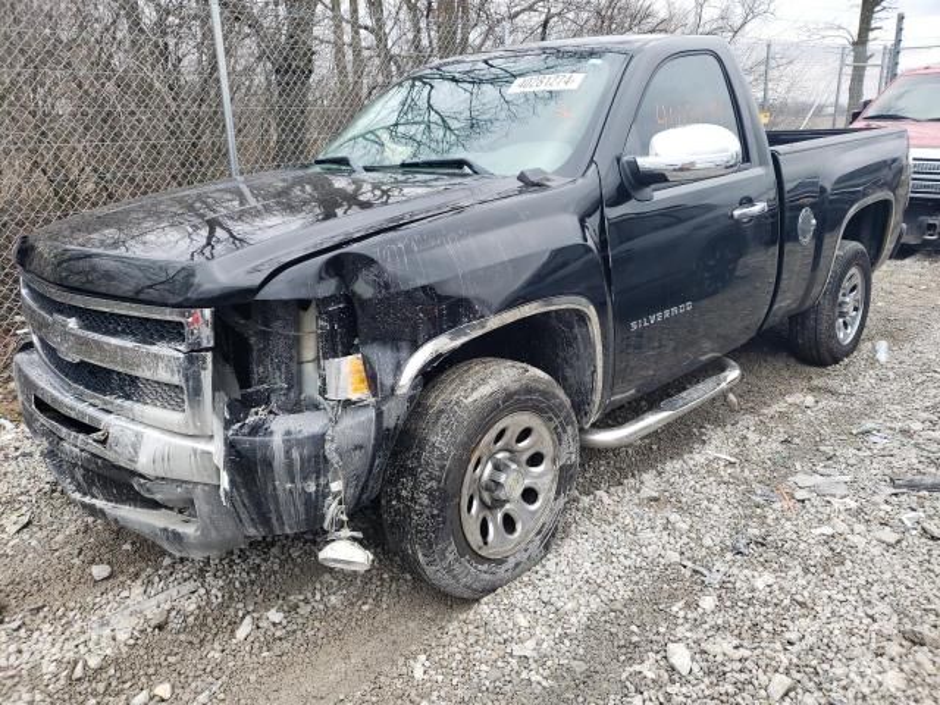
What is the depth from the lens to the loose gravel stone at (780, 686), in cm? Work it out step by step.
Edge pixels: (791, 678), (769, 700)
Real size across the view ≈ 9.3 cm
Apparent size = √((791 - 769)² + (700 - 678)²) = 31 px
Focal length ≈ 750 px
Depth = focal length × real size / apparent size = 750 × 9.3 / 31 = 225.0 cm
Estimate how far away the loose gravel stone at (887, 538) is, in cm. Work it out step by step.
Edge pixels: (876, 531), (899, 543)
Real size across the view ≈ 10.1 cm
Apparent size = √((899 - 876)² + (543 - 531)²) = 26 px
Depth = focal length × real size / apparent size = 750 × 10.1 / 26 = 291.3 cm
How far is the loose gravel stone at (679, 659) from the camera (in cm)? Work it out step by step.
Edge pixels: (681, 642), (681, 675)
Real size across the view ≈ 10.3 cm
Apparent size = 675 - 642 = 33 px
Depth = focal length × real size / apparent size = 750 × 10.3 / 33 = 234.1 cm
